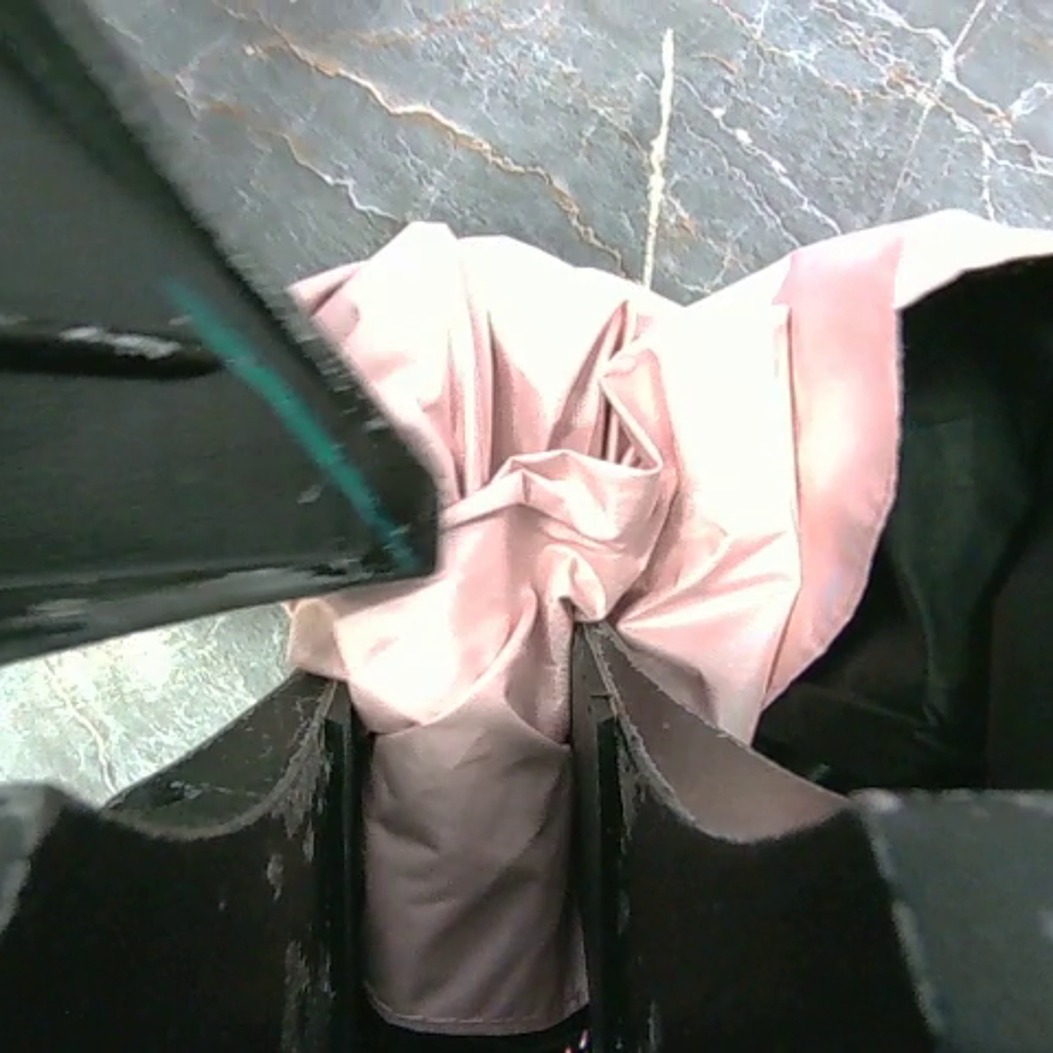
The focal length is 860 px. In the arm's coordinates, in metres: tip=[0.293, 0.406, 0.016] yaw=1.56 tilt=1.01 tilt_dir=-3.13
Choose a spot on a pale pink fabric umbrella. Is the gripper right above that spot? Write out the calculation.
Pale pink fabric umbrella: pixel (536, 505)
Spot straight below the gripper: (475, 631)
Offset right in the image: about 0.011 m
Offset up in the image: about 0.017 m
Image right, in the arm's axes = (cos(yaw), sin(yaw)) = (cos(1.56), sin(1.56)) = (0.011, 1.000)
Image up, in the arm's axes = (-sin(yaw), cos(yaw)) = (-1.000, 0.011)
Move = offset right * image right + offset up * image up = 0.011 * (0.011, 1.000) + 0.017 * (-1.000, 0.011) = (-0.017, 0.011) m
Goal = tip + move = (0.293, 0.406) + (-0.017, 0.011) = (0.276, 0.417) m
Length of the move = sqrt((-0.017)^2 + 0.011^2) = 0.02025 m
Lined up (within 0.02 m)? 0.02025 >= 0.02, so no
